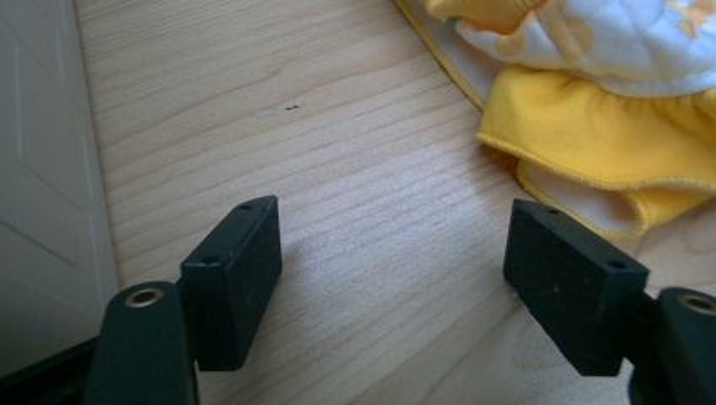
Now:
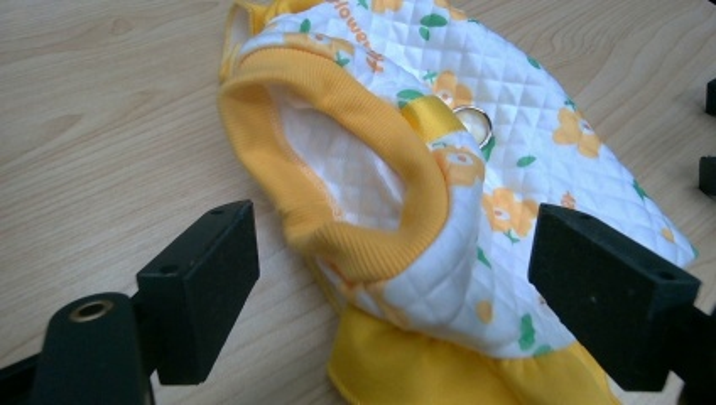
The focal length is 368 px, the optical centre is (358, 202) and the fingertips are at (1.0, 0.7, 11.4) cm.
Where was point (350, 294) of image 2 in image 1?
[511, 42]
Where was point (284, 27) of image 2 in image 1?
out of view
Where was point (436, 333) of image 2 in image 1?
[627, 54]
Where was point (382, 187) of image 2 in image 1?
out of view
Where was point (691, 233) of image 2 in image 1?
out of view
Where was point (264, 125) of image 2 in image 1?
out of view
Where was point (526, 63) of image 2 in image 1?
out of view
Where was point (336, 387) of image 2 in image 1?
[492, 145]
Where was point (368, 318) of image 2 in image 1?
[531, 74]
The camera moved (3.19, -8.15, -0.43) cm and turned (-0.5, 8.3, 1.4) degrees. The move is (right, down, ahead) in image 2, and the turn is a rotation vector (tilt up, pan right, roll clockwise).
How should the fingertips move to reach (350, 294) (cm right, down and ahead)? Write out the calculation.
Match in image 1: (511, 42)
Lens distortion: small
Without the rotation = (511, 42) rotated by (0.5, -8.3, -1.4) degrees = (448, 43)
Shift in y = 43 − 294 = -251 px
Pixels from centre = 43 − 202 = -159 px
Depth = (focal length × move down − pixels from centre × move ahead) ÷ shift = (368 × (-8.15) − (-159) × (-0.43)) ÷ (-251) = (-2999.2 − 68.37) ÷ (-251) = -3067.57 ÷ (-251) = 12.2 cm
Right of the camera = (x − centre x) × depth ÷ focal length = (350 − 358) × 12.2 ÷ 368 = -0.3 cm
Down from the camera = (y − centre y) × depth ÷ focal length = (294 − 202) × 12.2 ÷ 368 = 3.0 cm
Offset = (right, down, depth) − fingertips = (-0.3, 3.0, 12.2) − (1.0, 0.7, 11.4) = (-1.3, 2.3, 0.8) cm
Would closing now pinch that exact spot? no
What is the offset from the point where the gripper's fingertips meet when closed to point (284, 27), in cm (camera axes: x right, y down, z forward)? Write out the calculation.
Match in image 1: out of view, so can't triangulate
Depth by eye ≈ 15.0 cm
Right of the camera = (x − centre x) × depth ÷ focal length = (284 − 358) × 15.0 ÷ 368 = -3.0 cm
Down from the camera = (y − centre y) × depth ÷ focal length = (27 − 202) × 15.0 ÷ 368 = -7.1 cm
Offset = (right, down, depth) − fingertips = (-3.0, -7.1, 15.0) − (1.0, 0.7, 11.4) = (-4.0, -7.8, 3.6) cm
Would closing now pinch that exact spot? no
